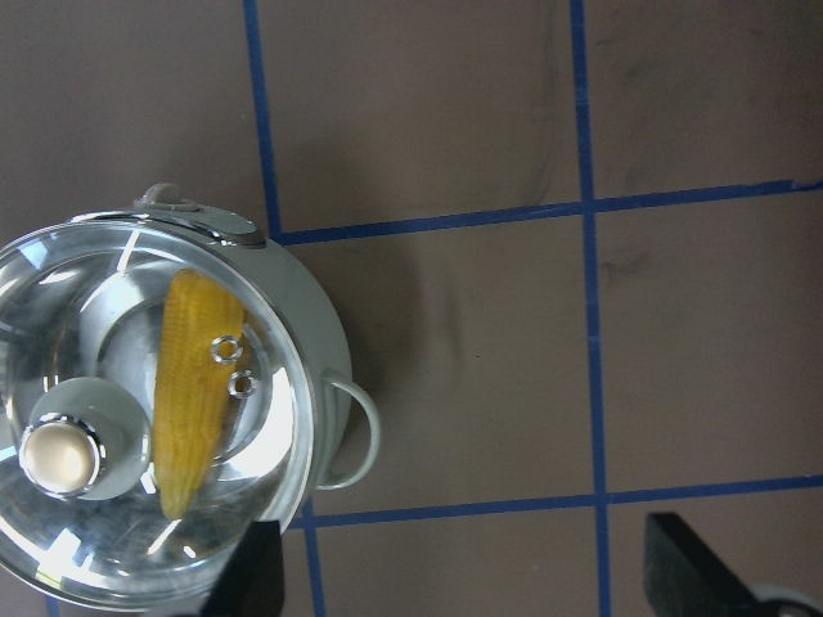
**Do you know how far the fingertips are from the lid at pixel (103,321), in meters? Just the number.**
0.362

